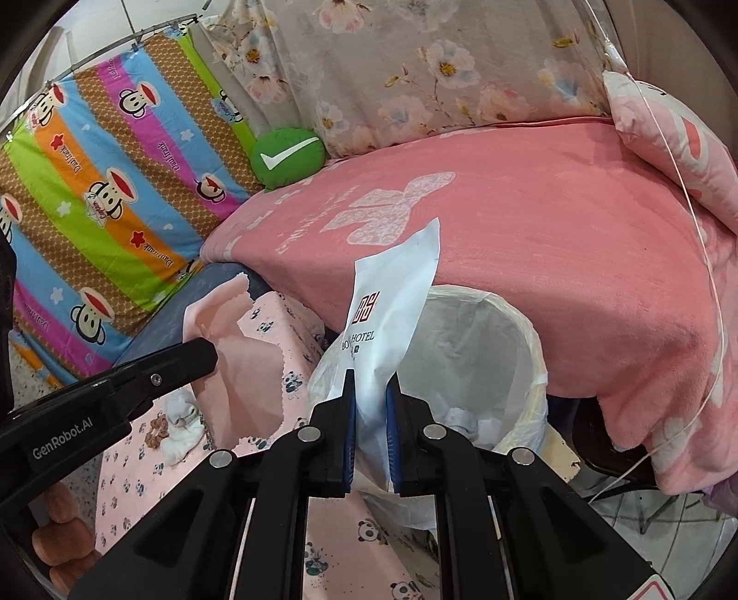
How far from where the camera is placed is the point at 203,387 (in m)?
0.12

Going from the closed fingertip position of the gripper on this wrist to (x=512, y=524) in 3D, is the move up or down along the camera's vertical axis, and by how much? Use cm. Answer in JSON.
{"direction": "down", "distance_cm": 1.7}

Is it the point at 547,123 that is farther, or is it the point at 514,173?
the point at 547,123

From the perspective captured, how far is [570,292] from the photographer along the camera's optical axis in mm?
242

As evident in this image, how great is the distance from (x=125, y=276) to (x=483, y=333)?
3.811 feet

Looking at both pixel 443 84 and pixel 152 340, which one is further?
pixel 152 340

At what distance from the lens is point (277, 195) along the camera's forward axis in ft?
3.41

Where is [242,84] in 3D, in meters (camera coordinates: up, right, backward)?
(1.013, -0.573, -0.880)

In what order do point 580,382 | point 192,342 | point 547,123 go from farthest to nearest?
1. point 547,123
2. point 580,382
3. point 192,342

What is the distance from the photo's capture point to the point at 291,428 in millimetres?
299

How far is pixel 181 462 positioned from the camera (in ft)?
1.04

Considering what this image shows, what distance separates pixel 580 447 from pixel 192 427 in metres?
0.65

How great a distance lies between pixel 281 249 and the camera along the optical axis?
1.964 ft

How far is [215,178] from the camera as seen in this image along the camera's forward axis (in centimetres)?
100.2

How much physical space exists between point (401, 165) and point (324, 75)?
1.825 feet

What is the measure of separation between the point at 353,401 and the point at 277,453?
0.04 metres

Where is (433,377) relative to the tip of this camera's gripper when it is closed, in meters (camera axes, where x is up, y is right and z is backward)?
(-0.069, 0.100, -0.314)

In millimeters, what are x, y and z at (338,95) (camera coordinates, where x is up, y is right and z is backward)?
(811, -122, -850)

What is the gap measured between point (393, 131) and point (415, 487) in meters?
1.10

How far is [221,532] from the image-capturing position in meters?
0.04

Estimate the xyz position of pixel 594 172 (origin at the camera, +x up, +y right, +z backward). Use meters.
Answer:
(0.236, 0.381, -0.331)

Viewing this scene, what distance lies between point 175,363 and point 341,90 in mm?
1112

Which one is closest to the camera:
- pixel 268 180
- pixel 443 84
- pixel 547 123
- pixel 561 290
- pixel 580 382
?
pixel 561 290

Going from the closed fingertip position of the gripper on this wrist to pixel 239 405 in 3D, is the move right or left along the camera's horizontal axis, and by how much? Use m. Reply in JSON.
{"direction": "left", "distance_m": 0.072}

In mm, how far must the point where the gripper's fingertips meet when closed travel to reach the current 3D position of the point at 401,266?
58

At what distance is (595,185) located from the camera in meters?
0.31

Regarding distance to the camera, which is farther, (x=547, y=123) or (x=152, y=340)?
(x=152, y=340)
